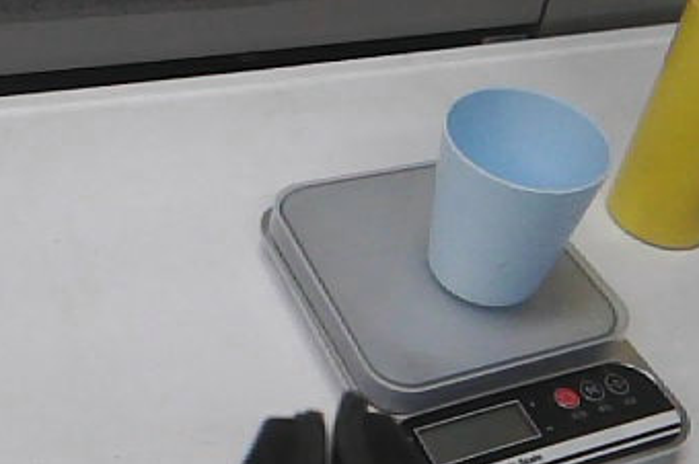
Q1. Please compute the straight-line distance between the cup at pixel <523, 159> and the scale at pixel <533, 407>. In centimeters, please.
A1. My estimate is 11.6 cm.

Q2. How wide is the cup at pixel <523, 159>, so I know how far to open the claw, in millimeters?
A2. It's about 65 mm across.

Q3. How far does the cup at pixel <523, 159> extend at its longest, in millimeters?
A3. Probably 101 mm.

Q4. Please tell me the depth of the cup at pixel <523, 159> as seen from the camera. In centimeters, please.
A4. Its depth is about 47.8 cm.

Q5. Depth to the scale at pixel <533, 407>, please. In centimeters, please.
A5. Somewhere near 45.8 cm.

